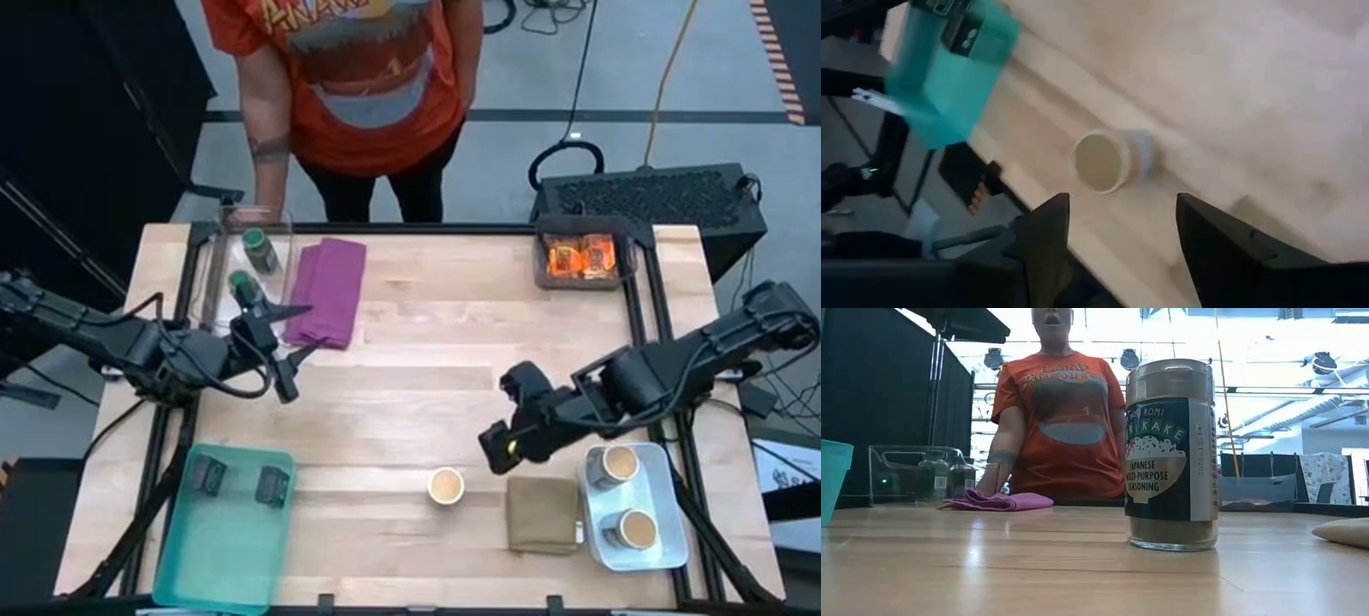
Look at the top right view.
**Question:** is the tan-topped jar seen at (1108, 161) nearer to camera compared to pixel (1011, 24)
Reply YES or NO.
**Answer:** YES

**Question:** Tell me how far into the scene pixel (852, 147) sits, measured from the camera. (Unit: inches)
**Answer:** 94.6 in

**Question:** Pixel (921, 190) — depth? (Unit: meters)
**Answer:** 2.011 m

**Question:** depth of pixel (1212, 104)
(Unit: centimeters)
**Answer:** 29.4 cm

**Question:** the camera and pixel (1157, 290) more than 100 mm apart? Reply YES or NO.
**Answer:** YES

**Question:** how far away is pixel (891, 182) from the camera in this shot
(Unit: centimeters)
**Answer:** 65.7 cm

